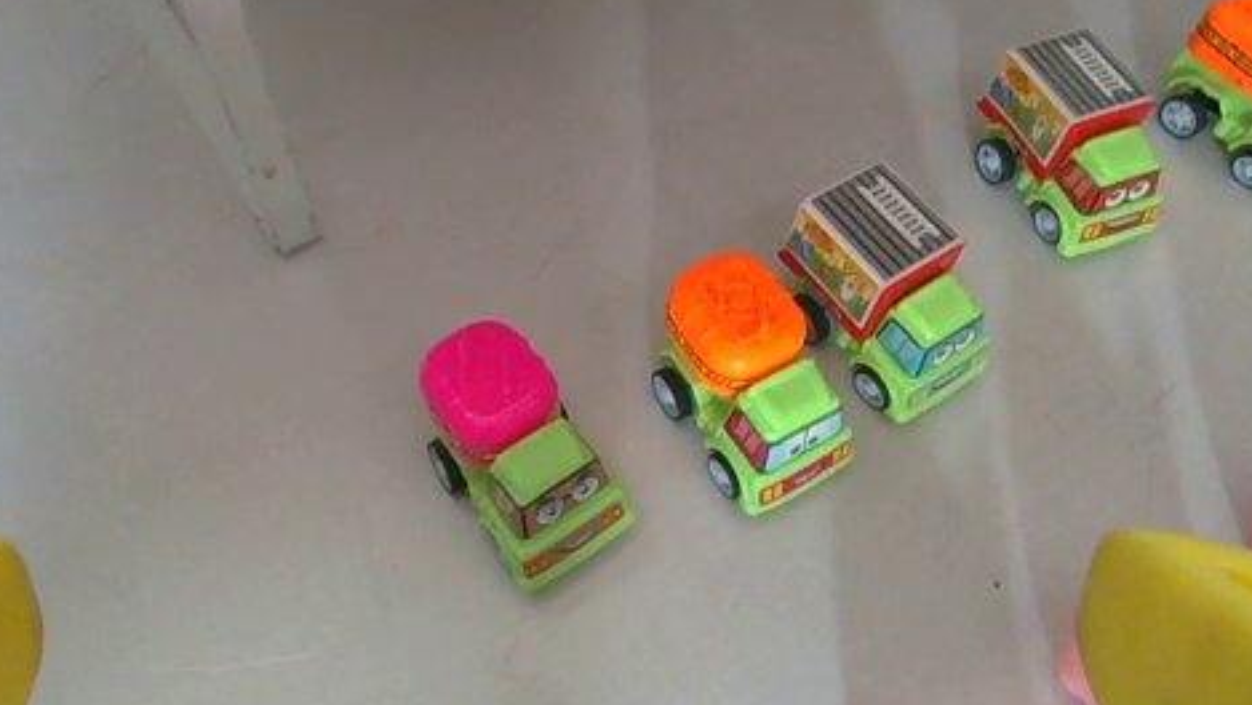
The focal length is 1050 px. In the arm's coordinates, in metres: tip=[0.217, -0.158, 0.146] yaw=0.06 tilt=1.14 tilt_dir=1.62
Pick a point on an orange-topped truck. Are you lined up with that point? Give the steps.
Orange-topped truck: at (1250, 78)
Going straight down, the gripper lands: below the picture
Gap right in the picture ≈ 0.191 m
Gap up in the picture ≈ 0.171 m
Picture right, in the arm's axes = (cos(yaw), sin(yaw)) = (cos(0.06), sin(0.06)) = (0.998, 0.060)
Picture up, in the arm's axes = (-sin(yaw), cos(yaw)) = (-0.060, 0.998)
Move = gap right * picture right + gap up * picture up = 0.191 * (0.998, 0.060) + 0.171 * (-0.060, 0.998) = (0.180, 0.182) m
Target = tip + move = (0.217, -0.158) + (0.180, 0.182) = (0.397, 0.024) m
Length of the move = sqrt(0.180^2 + 0.182^2) = 0.256 m
Lined up (within 0.02 m)? 0.256 >= 0.02, so no
